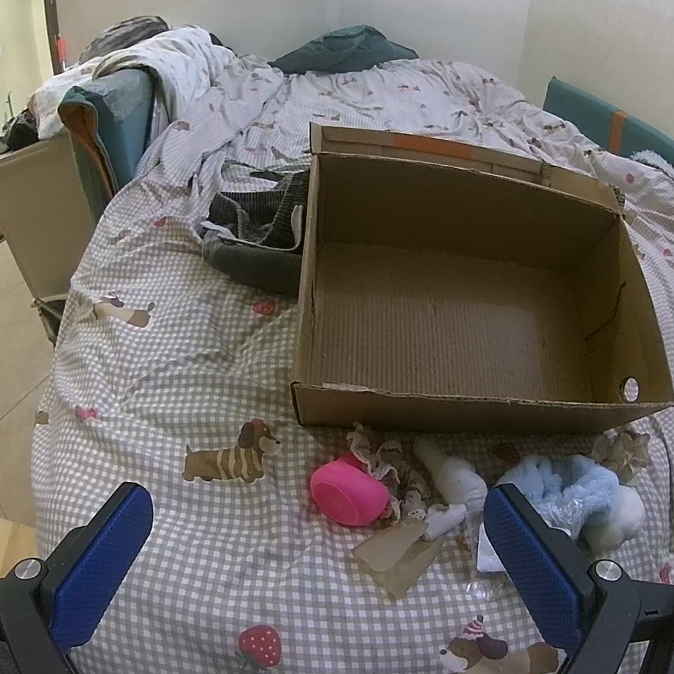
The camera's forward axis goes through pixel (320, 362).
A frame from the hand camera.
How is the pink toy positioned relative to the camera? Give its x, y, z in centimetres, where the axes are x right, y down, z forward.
(1.6, 7.1, 21.9)
